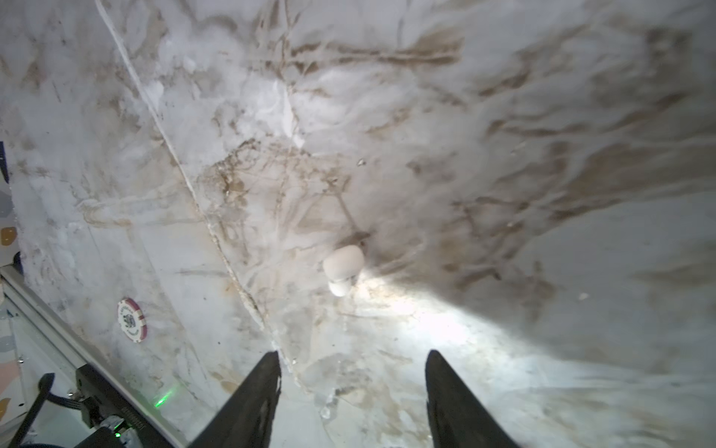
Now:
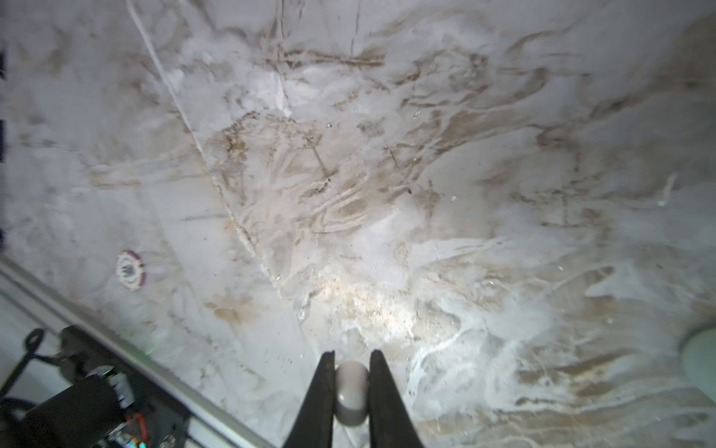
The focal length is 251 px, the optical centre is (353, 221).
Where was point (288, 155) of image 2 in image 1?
[302, 204]
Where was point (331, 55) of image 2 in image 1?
[364, 49]
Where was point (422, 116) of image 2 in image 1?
[529, 152]
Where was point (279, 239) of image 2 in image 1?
[294, 315]
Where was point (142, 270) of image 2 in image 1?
[143, 322]
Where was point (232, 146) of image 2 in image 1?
[228, 186]
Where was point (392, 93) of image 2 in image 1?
[472, 110]
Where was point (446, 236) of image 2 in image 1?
[564, 355]
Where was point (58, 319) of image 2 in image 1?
[75, 355]
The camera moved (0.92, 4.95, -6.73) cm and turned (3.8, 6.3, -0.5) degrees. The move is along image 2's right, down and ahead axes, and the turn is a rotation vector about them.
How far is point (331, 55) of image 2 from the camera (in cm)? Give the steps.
In image 1: (364, 49)
Lens distortion: small, but non-square pixels can throw off triangulation
Depth by eye ≈ 18.4 cm
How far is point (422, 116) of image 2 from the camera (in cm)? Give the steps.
In image 1: (529, 152)
Lens distortion: small
Without the rotation = (529, 152) rotated by (-3.8, -6.3, 0.5) degrees = (489, 175)
Disparity in x = 489 - 422 = 67 px
Pixels from centre = 489 - 353 = 136 px
Depth = (focal length · move right - pixels from centre · move ahead) / disparity = (251 · 0.92 - 136 · (-6.73)) / 67 = (230.92 - (-915.28)) / 67 = 1146.2 / 67 = 17.1 cm
